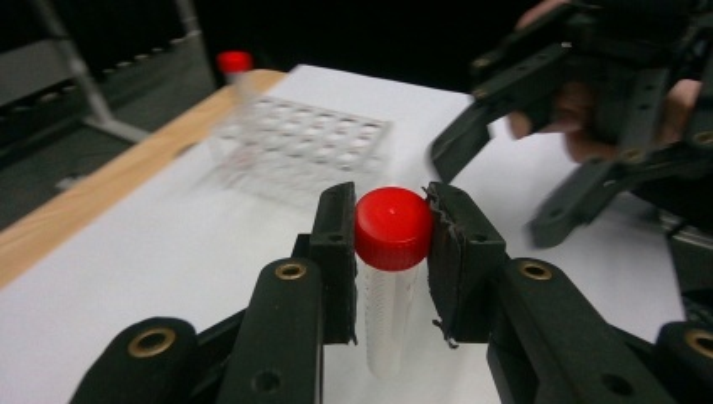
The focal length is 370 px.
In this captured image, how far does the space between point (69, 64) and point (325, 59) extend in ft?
3.281

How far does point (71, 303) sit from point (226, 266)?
119 millimetres

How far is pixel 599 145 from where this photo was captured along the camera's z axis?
20.5 centimetres

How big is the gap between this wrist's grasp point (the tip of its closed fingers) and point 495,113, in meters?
0.111

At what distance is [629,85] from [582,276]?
0.604 ft

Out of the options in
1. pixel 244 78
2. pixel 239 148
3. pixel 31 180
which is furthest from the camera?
pixel 31 180

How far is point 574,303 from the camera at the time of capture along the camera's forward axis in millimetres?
62

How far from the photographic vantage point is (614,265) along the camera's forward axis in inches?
12.10

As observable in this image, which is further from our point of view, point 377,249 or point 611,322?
point 611,322

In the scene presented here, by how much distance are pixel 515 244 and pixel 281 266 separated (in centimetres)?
29.7

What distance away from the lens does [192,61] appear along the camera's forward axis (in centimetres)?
215.5

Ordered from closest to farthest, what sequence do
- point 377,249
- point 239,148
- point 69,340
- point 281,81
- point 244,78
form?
point 377,249, point 69,340, point 244,78, point 239,148, point 281,81

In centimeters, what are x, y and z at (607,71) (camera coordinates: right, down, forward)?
(12.2, -6.3, 17.5)

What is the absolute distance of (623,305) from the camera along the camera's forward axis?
28.0cm

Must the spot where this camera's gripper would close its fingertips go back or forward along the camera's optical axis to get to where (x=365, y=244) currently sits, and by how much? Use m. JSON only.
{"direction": "back", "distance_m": 0.021}

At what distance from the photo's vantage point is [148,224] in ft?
1.137

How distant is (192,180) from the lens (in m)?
0.393

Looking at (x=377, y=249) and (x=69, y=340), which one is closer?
(x=377, y=249)

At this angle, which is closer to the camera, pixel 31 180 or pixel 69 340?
pixel 69 340

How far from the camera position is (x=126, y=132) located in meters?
1.539

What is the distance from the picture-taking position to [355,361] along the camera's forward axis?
0.251 meters

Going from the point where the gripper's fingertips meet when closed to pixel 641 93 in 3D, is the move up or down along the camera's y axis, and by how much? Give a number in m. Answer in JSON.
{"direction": "up", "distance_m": 0.054}

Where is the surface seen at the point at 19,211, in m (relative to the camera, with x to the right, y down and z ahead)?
(-1.163, 0.030, 1.250)

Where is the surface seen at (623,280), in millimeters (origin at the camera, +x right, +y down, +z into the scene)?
(218, 64, 296)

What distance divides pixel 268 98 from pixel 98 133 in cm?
161.5

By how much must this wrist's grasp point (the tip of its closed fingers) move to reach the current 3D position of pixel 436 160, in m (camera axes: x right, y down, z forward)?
(0.030, -0.028, 0.067)

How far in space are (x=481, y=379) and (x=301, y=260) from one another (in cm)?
21.9
